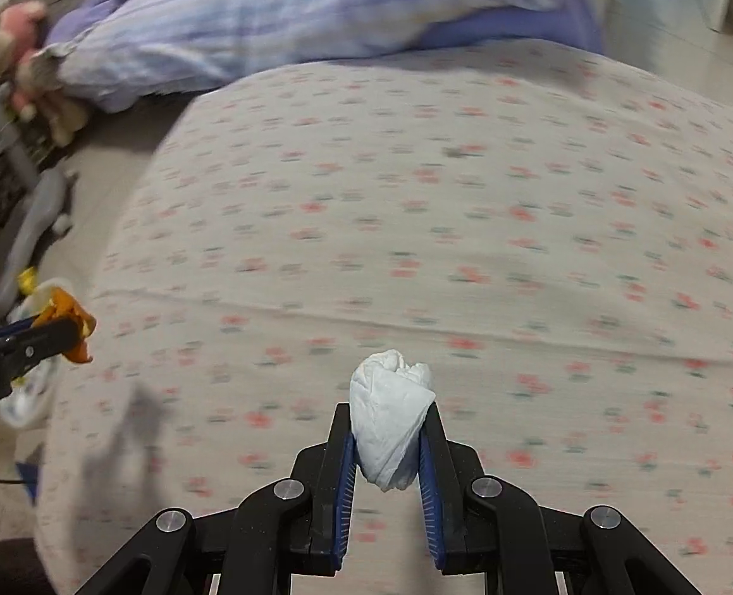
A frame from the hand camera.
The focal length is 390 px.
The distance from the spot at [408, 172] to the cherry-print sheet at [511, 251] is 99 millimeters.
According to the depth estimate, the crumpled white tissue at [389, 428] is 98 millimeters from the camera.
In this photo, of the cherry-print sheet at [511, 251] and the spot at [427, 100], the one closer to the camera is the cherry-print sheet at [511, 251].
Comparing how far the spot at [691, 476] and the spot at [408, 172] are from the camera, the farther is the spot at [408, 172].
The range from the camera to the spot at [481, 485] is 72 millimeters.
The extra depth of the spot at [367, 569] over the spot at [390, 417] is 65 millimeters.
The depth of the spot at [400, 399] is 102 millimeters.
